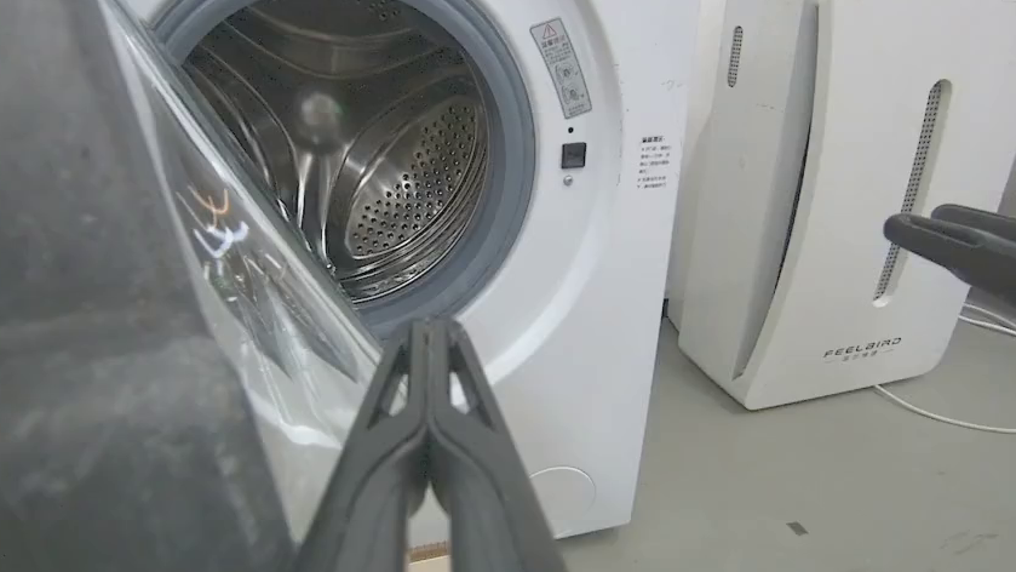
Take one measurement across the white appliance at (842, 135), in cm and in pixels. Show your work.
Actual size ≈ 41.3 cm
Endpoints: (711, 109), (1008, 168)
Size in the image = √((1008 − 711)² + (168 − 109)²) = 303 px
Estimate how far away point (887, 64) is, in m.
0.687
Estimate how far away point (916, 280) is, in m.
0.850
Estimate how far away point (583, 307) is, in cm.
56.2
